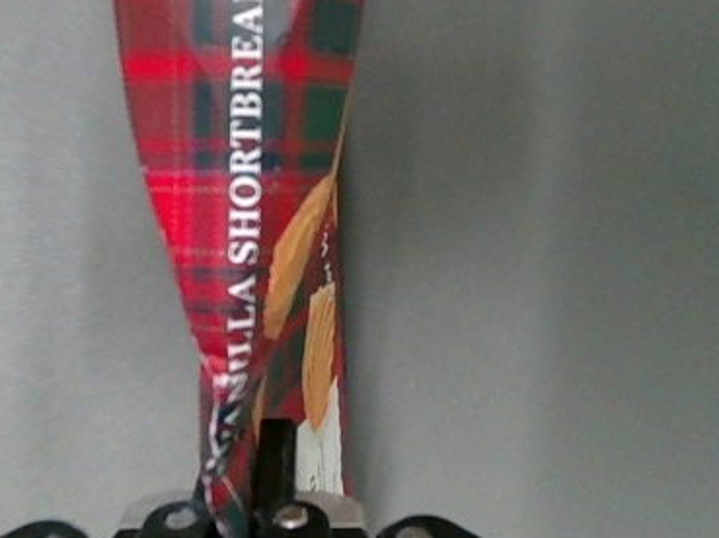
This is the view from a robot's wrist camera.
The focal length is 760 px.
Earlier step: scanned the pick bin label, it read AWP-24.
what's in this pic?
A red and green tartan shortbread package at the black gripper, against a plain grey background.
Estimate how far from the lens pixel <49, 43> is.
205 mm
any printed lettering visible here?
Yes, there's white lettering running up the package.
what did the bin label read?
The bin label read AWP-24.
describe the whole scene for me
A red tartan package marked as vanilla shortbread rises from the black gripper parts at the bottom edge, looking creased or twisted near its lower end. Golden-brown finger shapes are printed on its right side. Behind it is a plain, slightly blurry grey surface with nothing else on it.
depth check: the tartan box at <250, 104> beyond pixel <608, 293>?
nope
